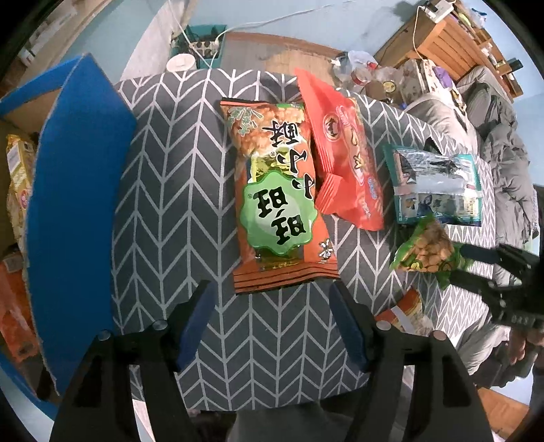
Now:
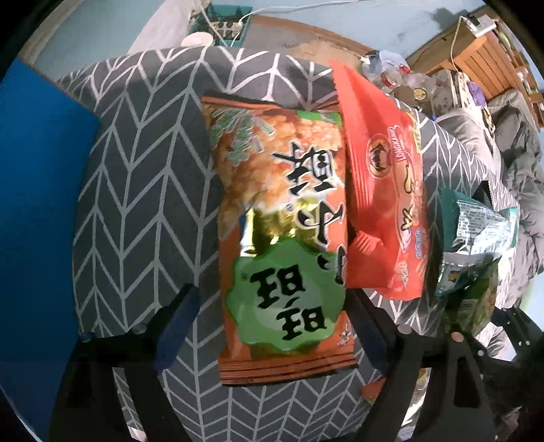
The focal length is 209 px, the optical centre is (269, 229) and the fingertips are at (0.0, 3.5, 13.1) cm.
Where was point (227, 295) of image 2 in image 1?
[240, 211]
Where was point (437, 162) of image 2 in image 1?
[387, 130]
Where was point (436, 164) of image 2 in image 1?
[386, 132]
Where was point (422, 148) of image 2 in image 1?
[372, 121]
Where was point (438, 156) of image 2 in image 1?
[388, 126]
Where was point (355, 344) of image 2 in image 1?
[337, 264]
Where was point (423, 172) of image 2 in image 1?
[374, 137]
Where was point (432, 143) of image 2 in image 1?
[381, 117]
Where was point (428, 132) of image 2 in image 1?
[377, 110]
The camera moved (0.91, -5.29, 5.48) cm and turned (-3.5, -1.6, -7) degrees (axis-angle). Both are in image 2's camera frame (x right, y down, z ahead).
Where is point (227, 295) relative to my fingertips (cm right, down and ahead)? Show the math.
Same point in image 1: (240, 211)
Lens distortion: small
With the camera's turn undone = (240, 211) rotated by (3.5, 1.6, 7) degrees = (249, 195)
Parallax in y = 195 - 295 = -100 px
Pixels from centre = 195 - 229 = -34 px
Depth = (focal length * move down - pixels from centre * move ahead) / parallax = (209 * (-5.29) - (-34) * 5.48) / (-100) = (-1105.61 - (-186.32)) / (-100) = -919.29 / (-100) = 9.2 cm
Right of the camera: about -2.0 cm
Down from the camera: about 3.1 cm
Offset = (right, down, depth) - fingertips = (-2.0, 3.1, 9.2) - (0.0, 3.5, 13.1) = (-2.0, -0.4, -3.9) cm
Between the fingers? maybe
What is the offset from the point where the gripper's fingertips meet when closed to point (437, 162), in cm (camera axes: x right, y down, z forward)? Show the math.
Same point in image 1: (387, 130)
Lens distortion: too large to triangulate
Depth: about 14.2 cm
Right of the camera: about 15.8 cm
Down from the camera: about -6.4 cm
Offset = (right, down, depth) - fingertips = (15.8, -6.4, 14.2) - (0.0, 3.5, 13.1) = (15.8, -9.9, 1.1) cm
Between the fingers? no
